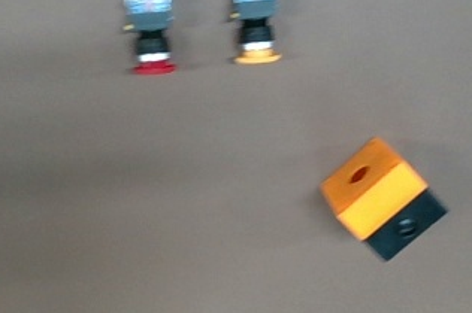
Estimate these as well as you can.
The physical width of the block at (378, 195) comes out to 94 millimeters.
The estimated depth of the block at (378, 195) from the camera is 486 millimeters.
